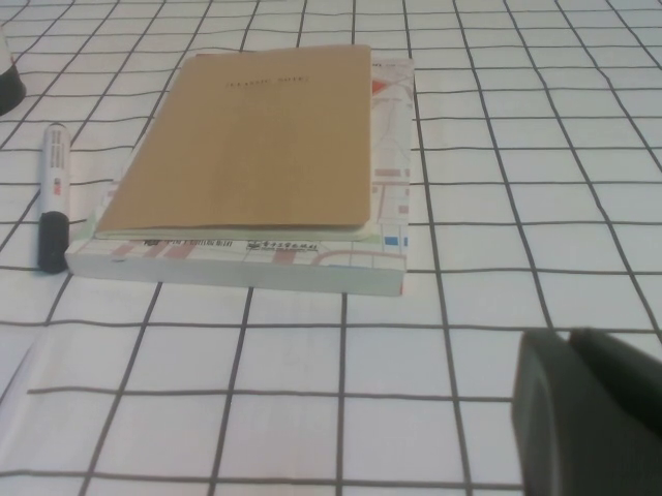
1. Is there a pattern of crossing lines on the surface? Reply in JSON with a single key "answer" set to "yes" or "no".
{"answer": "yes"}
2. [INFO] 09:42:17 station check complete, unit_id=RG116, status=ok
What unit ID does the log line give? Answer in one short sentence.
The unit ID is RG116.
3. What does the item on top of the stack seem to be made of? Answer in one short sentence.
It seems to be made of paper.
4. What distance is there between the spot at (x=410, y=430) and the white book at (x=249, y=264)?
about 0.115 m
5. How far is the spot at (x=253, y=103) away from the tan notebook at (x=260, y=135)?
about 0.042 m
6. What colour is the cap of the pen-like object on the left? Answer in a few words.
It is black.
